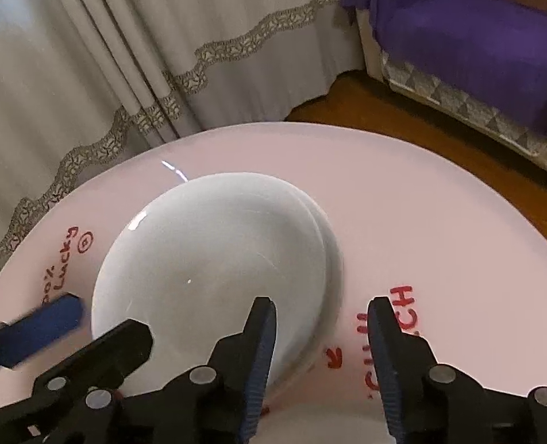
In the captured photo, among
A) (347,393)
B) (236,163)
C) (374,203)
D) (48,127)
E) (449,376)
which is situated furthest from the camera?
(48,127)

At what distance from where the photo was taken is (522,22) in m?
0.699

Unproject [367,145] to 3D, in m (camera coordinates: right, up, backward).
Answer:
(0.062, 0.051, -0.225)

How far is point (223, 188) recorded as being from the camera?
6.20 inches

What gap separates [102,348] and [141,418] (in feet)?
0.134

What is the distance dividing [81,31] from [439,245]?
0.782m

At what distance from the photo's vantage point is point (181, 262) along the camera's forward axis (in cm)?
16.9

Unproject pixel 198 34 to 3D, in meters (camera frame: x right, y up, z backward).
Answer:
(-0.208, 0.485, -0.817)

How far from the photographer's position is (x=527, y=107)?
0.636 metres

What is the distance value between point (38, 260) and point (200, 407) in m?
0.277

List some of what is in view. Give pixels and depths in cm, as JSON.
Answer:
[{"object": "counter", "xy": [470, 240], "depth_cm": 16.7}]

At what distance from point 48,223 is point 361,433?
0.315 m

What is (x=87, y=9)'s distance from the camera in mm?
573

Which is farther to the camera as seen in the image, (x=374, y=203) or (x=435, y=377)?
(x=374, y=203)

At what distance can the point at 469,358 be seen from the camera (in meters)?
0.137

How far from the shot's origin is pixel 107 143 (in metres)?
0.822

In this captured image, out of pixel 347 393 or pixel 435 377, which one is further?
pixel 347 393

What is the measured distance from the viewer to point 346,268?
18.4 cm
